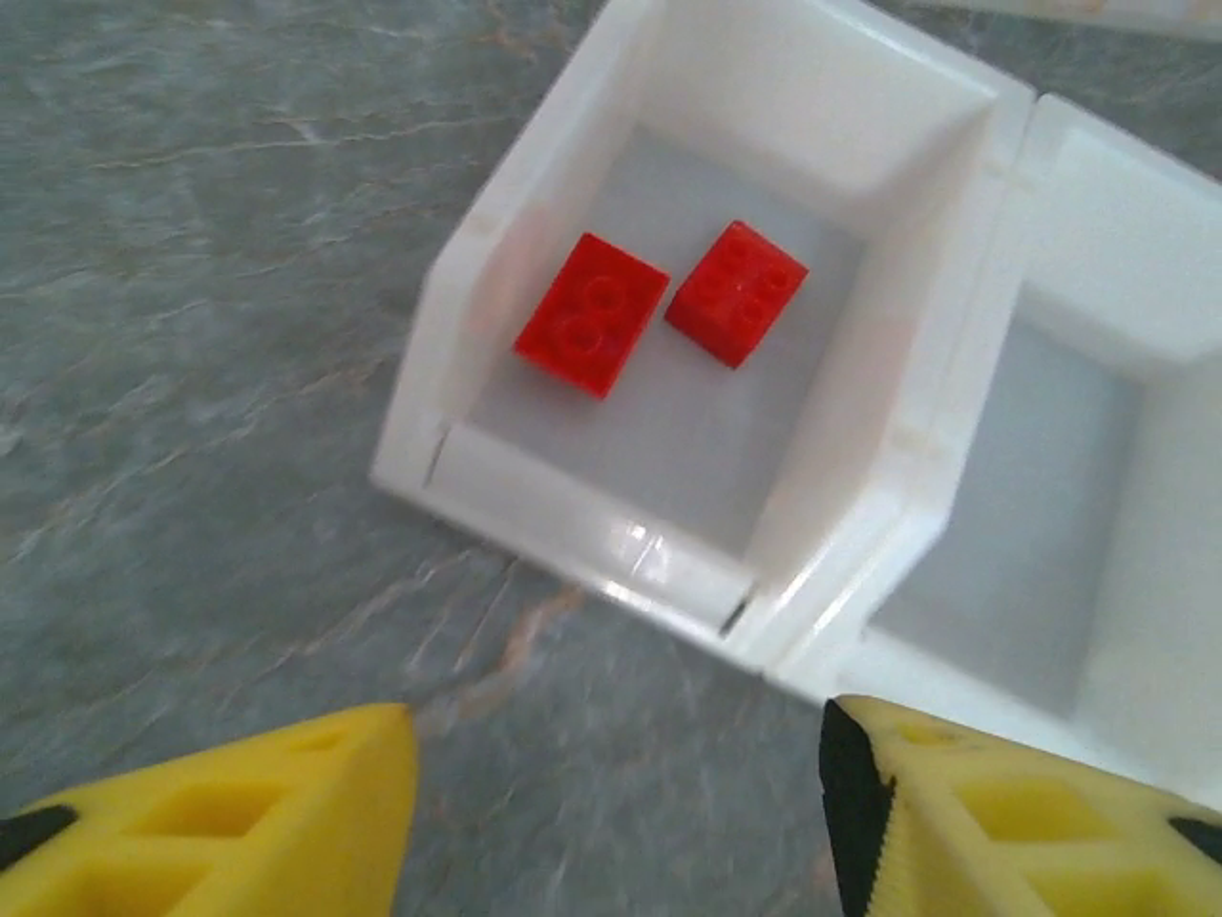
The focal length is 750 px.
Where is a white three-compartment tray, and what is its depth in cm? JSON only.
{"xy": [944, 505], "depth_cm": 17.4}
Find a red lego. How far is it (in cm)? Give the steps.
Location: (596, 310)
Edges: (549, 290), (637, 340)
Size in the image = sqrt((637 - 549)^2 + (340 - 290)^2) = 101 px
True size ≈ 3.1 cm
Depth = focal length * true size / size in the image = 750 * 3.1 / 101 = 23.0 cm
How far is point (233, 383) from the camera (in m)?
0.23
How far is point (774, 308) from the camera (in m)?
0.25
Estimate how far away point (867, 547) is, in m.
0.18
